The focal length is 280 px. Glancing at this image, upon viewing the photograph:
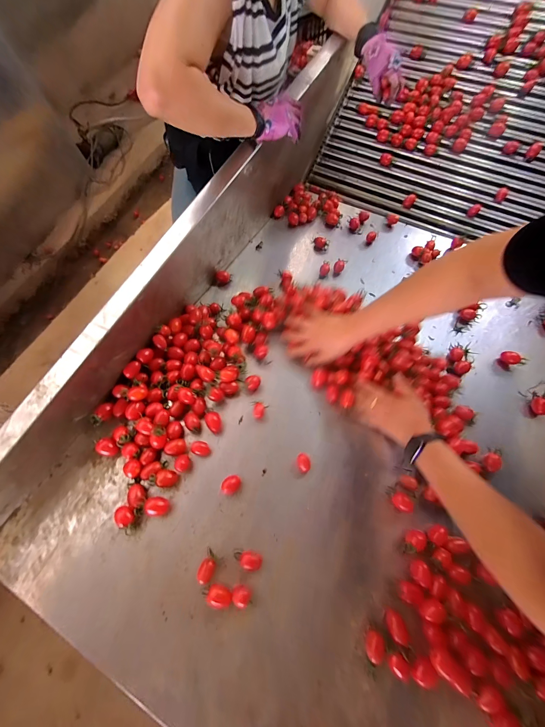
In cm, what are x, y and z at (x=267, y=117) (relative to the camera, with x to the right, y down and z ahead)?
(-1.1, -50.7, 57.3)

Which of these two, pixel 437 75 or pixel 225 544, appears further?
pixel 437 75

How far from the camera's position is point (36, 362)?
1216 mm

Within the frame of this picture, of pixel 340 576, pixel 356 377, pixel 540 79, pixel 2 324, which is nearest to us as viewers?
pixel 340 576

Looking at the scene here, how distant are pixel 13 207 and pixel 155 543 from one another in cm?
165.6

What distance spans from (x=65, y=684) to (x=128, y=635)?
86.4 cm

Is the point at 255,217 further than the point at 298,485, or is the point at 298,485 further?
the point at 255,217

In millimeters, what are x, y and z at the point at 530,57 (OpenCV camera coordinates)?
(651, -774, 702)

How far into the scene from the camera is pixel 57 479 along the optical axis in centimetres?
48.4

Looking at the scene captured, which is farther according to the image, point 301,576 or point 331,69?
point 331,69

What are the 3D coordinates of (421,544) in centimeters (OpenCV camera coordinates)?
(23.2, 28.2, 43.3)

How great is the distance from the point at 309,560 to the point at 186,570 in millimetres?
193

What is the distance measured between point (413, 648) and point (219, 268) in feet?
2.503

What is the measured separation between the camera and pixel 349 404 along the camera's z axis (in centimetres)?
53.0

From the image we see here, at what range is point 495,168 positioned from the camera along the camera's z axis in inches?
29.77

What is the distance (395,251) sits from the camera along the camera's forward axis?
75.1 centimetres

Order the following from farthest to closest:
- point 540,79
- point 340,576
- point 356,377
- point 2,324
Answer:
point 2,324 > point 540,79 > point 356,377 > point 340,576

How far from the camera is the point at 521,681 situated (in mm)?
364

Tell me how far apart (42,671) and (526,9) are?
89.95 inches

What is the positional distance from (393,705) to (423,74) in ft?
4.464

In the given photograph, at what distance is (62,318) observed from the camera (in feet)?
4.192

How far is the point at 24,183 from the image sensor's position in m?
1.294

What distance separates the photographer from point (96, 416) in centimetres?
51.3
